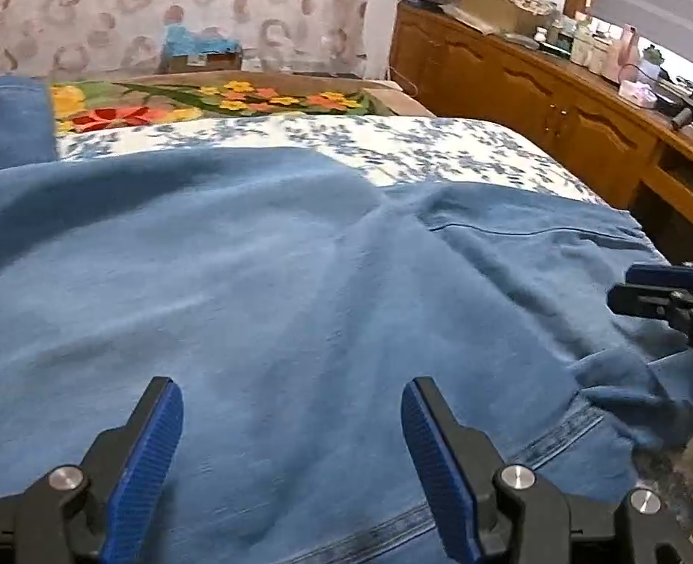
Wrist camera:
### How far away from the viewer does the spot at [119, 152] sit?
34.2 centimeters

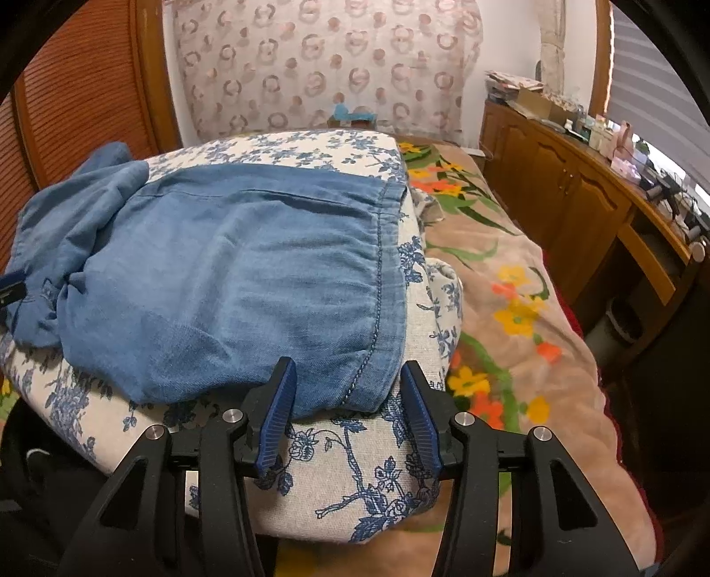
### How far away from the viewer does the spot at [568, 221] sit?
89.3 centimeters

